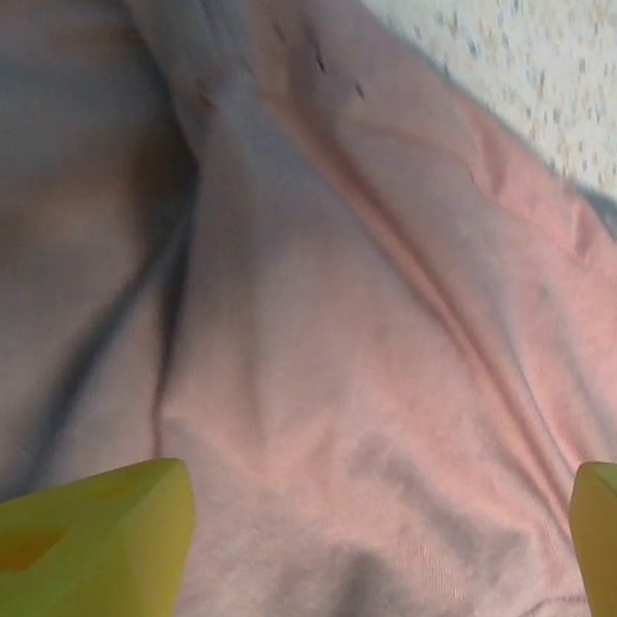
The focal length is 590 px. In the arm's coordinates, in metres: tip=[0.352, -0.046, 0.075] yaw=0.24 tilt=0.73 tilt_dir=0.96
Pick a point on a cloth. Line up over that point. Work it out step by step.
Cloth: pixel (202, 226)
Where the gripper would land: (247, 415)
Gap right in the picture ≈ -0.010 m
Gap up in the picture ≈ 0.045 m
Picture right, in the arm's axes = (cos(yaw), sin(yaw)) = (cos(0.24), sin(0.24)) = (0.971, 0.238)
Picture up, in the arm's axes = (-sin(yaw), cos(yaw)) = (-0.238, 0.971)
Move = gap right · picture right + gap up · picture up = -0.010 · (0.971, 0.238) + 0.045 · (-0.238, 0.971) = (-0.020, 0.041) m
Goal = tip + move = (0.352, -0.046) + (-0.020, 0.041) = (0.332, -0.005) m
Distance to move = √((-0.020)² + 0.041²) = 0.046 m
Already lined up (within 0.02 m)? 0.046 ≥ 0.02, so no
